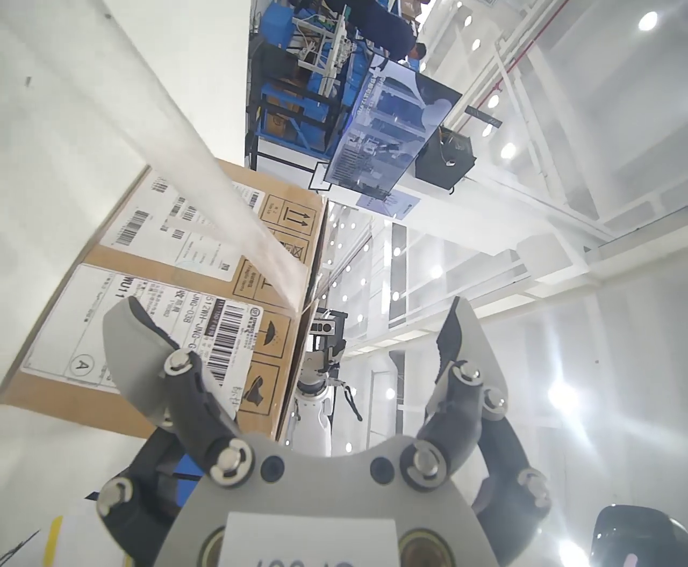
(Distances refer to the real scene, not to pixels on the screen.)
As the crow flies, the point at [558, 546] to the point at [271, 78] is 6.40 metres.
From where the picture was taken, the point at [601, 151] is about 3.07 metres away.
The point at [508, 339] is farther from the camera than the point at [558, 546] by 1.44 metres.
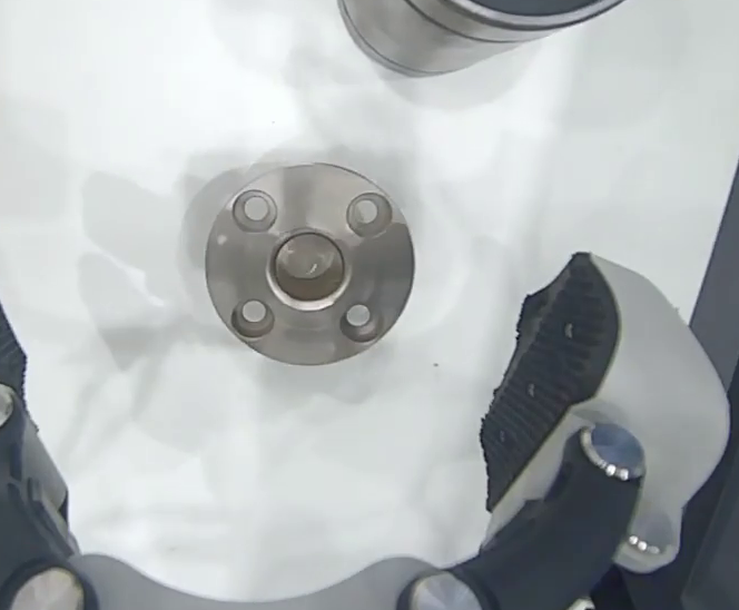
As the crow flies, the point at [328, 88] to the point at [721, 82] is 0.12 metres.
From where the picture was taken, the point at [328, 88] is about 0.15 metres away.
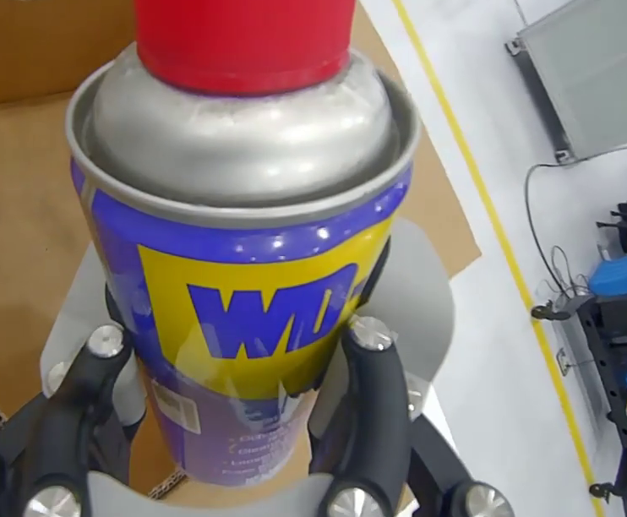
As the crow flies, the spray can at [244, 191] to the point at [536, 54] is 3.67 metres.
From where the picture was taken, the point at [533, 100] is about 3.20 metres away.
